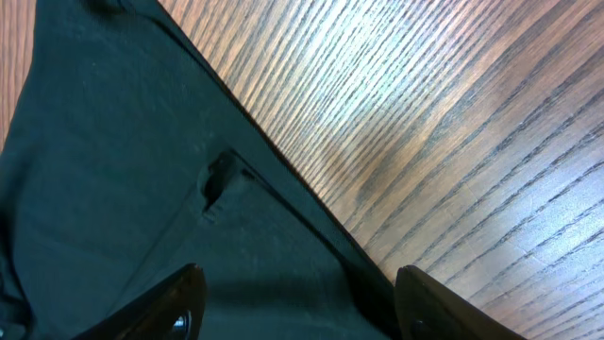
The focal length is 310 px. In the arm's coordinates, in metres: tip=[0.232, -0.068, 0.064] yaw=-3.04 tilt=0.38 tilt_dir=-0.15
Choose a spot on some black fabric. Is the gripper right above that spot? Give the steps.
Black fabric: at (130, 118)
Where the gripper would land: (351, 193)
Gap right in the image ≈ -0.153 m
Gap up in the image ≈ 0.028 m
Image right, in the arm's axes = (cos(yaw), sin(yaw)) = (cos(-3.04), sin(-3.04)) = (-0.995, -0.101)
Image up, in the arm's axes = (-sin(yaw), cos(yaw)) = (0.101, -0.995)
Move = gap right × image right + gap up × image up = -0.153 × (-0.995, -0.101) + 0.028 × (0.101, -0.995) = (0.155, -0.012) m
New position = tip + move = (0.232, -0.068) + (0.155, -0.012) = (0.387, -0.080) m
Length of the move = √(0.155² + (-0.012)²) = 0.155 m
Lined up (within 0.02 m)? 0.155 ≥ 0.02, so no
